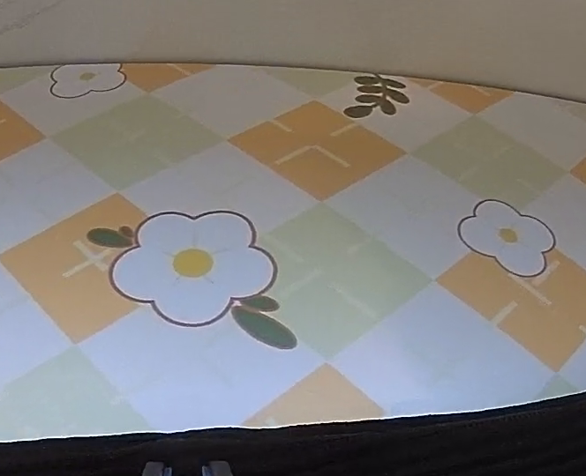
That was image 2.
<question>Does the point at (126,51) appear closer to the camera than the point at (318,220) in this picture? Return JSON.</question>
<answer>{"estimate": false}</answer>
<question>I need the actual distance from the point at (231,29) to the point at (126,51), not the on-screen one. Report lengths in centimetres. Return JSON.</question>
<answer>{"estimate_cm": 5.3}</answer>
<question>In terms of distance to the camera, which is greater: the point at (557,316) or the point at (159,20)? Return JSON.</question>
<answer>{"estimate": "point at (159,20)"}</answer>
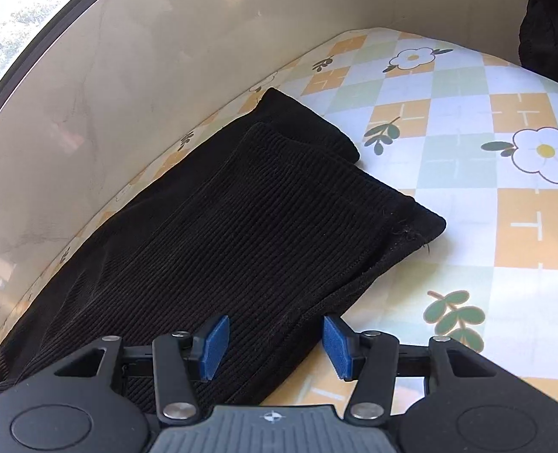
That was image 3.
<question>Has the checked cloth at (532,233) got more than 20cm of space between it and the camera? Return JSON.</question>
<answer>{"estimate": false}</answer>
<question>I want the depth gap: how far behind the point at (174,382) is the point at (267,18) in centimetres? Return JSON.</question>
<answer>{"estimate_cm": 33.1}</answer>
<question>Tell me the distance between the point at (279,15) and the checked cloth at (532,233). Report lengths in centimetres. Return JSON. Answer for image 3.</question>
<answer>{"estimate_cm": 43.7}</answer>
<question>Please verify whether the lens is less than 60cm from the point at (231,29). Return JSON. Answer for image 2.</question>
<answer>{"estimate": true}</answer>
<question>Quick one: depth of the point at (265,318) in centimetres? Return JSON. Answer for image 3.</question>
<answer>{"estimate_cm": 15.2}</answer>
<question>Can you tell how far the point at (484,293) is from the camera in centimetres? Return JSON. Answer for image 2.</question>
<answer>{"estimate_cm": 21.9}</answer>
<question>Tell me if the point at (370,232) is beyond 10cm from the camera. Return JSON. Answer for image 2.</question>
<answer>{"estimate": true}</answer>
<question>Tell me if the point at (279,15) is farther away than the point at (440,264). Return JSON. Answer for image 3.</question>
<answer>{"estimate": true}</answer>
